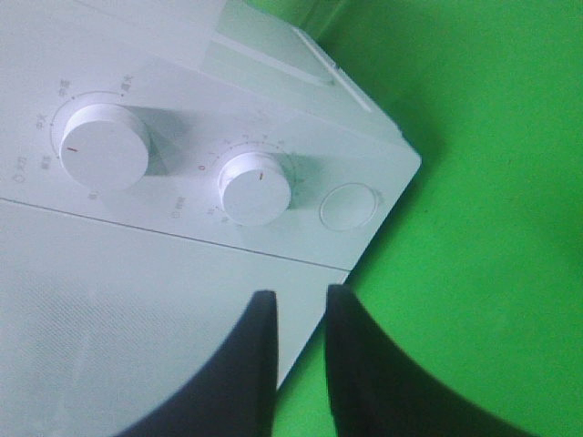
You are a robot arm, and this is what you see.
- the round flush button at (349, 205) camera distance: 26.8 centimeters
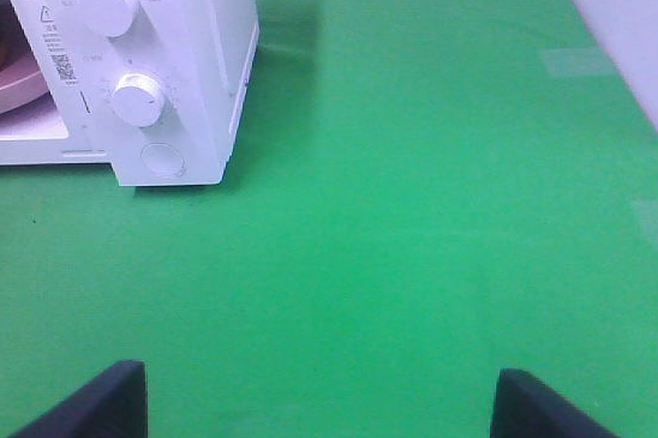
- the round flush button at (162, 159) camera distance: 50.6 centimeters
